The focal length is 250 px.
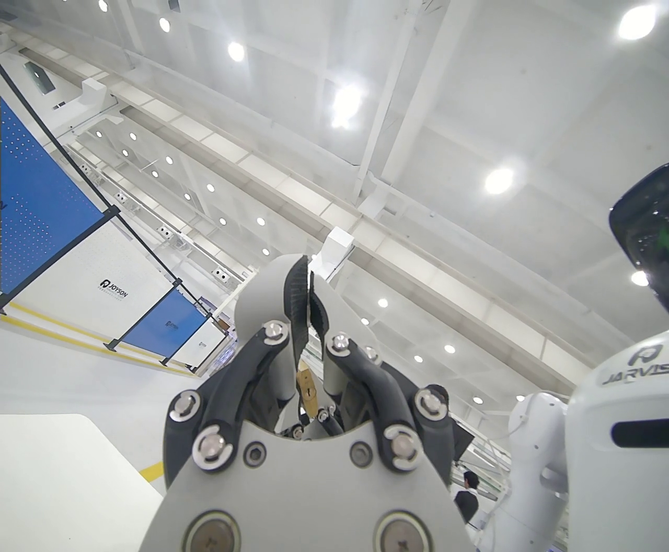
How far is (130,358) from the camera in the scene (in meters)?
3.251

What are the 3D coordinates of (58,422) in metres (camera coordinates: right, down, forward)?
(-0.513, 0.287, 0.450)

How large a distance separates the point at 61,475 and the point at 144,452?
1.882 meters

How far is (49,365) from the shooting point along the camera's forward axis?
66.26 inches

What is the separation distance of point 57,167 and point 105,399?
5.857 ft

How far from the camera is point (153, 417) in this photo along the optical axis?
2333 mm

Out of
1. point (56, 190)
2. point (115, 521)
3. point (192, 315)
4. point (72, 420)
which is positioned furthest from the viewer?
point (192, 315)

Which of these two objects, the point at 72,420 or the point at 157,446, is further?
the point at 157,446

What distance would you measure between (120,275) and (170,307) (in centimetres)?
111.6

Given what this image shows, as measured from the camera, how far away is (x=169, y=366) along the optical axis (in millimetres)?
4453

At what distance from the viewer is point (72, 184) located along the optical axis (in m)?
1.692

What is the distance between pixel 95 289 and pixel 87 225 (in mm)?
737

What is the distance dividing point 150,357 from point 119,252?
240.5 centimetres

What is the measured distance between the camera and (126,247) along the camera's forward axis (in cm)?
237.2

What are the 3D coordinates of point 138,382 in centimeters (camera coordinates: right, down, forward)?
(-204.0, 119.3, 277.7)

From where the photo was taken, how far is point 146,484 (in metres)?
0.497

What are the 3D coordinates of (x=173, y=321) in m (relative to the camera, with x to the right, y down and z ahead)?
(-2.184, 0.656, 3.791)

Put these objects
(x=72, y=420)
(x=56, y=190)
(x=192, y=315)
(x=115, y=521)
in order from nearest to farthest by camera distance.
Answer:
(x=115, y=521) < (x=72, y=420) < (x=56, y=190) < (x=192, y=315)

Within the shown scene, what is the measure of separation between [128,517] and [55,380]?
1.941 m

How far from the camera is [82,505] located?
33.4cm

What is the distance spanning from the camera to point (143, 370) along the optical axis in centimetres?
326.1

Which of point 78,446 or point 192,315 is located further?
point 192,315

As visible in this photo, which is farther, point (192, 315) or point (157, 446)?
point (192, 315)
